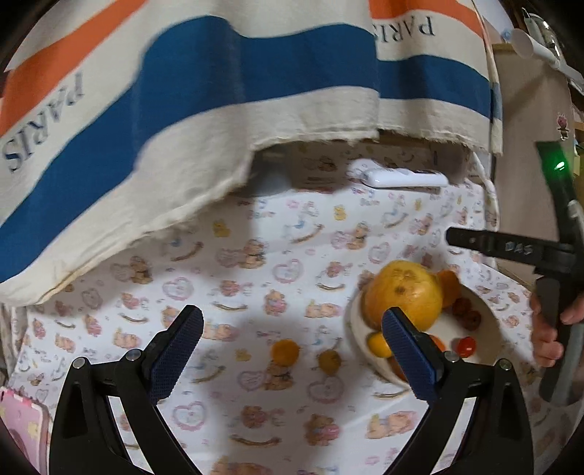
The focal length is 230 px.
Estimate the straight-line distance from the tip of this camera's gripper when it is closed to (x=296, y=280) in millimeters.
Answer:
144

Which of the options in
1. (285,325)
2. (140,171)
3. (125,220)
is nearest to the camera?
(140,171)

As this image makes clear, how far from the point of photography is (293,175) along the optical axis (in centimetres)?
31.1

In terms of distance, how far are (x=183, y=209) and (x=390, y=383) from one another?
0.747 feet

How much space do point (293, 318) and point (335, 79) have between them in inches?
10.23

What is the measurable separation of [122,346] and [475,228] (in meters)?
0.647

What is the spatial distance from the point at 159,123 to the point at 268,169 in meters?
0.146

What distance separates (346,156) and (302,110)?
205 millimetres

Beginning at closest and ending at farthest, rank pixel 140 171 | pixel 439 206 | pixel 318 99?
pixel 140 171
pixel 318 99
pixel 439 206

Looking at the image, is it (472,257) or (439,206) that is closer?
(439,206)

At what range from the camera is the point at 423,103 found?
0.675 ft

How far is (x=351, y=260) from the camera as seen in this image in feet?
0.942

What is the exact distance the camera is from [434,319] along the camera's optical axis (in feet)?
0.615

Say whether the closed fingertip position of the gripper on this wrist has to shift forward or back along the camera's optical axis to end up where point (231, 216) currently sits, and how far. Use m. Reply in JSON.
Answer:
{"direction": "forward", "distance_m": 0.088}

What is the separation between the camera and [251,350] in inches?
8.88

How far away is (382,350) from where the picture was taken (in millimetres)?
189

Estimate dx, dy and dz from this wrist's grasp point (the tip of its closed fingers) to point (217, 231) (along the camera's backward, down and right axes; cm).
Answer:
(-8.8, -4.7, -7.4)

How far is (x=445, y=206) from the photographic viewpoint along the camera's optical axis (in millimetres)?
308

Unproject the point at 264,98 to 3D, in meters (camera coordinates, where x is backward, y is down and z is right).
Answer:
(-0.163, -0.125, -0.023)

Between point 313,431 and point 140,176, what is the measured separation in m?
0.230

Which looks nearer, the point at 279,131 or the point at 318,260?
the point at 279,131

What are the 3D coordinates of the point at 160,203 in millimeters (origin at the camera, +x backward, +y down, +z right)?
(-106, -22, -71)

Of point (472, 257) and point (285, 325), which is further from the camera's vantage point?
point (472, 257)

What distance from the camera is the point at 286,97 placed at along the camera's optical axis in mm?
168

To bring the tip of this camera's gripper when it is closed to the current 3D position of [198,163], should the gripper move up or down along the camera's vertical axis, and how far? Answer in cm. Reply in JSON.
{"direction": "up", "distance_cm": 7.6}

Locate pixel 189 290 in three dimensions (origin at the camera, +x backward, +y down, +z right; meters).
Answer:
(-0.237, 0.054, -0.118)

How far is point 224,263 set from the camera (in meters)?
0.236
